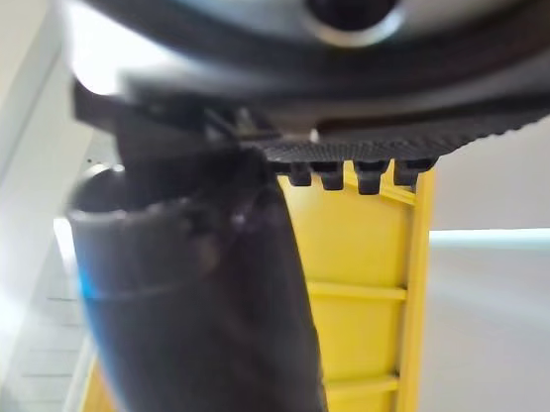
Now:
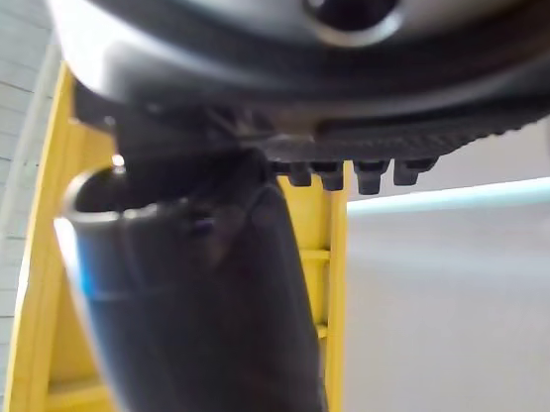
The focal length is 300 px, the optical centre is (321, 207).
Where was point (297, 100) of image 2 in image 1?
moved
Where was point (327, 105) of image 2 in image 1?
moved
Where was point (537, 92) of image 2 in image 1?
on the gripper
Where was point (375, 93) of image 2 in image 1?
on the gripper
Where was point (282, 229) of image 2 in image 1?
on the gripper
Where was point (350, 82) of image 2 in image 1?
moved
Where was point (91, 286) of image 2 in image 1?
on the gripper
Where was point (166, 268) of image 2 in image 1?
on the gripper
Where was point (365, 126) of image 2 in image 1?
on the gripper
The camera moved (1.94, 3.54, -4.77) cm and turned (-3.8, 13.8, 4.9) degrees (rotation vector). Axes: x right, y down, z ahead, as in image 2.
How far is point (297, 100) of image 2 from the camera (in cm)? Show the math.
Same point in image 1: it moved, so can't triangulate
Estimated depth ≈ 6.2 cm
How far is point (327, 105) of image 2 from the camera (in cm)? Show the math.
Same point in image 1: it moved, so can't triangulate
Estimated depth ≈ 6.2 cm
